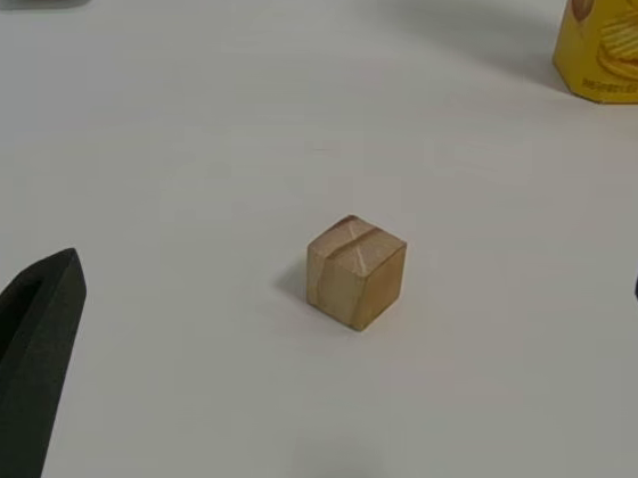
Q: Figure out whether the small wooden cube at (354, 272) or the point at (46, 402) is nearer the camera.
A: point at (46, 402)
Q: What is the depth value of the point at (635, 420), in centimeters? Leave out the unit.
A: 22.4
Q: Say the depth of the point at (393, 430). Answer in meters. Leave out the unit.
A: 0.218
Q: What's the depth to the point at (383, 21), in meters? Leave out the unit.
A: 0.468
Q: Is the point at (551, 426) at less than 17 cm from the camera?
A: no
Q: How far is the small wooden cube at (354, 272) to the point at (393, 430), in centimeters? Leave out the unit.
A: 5.2
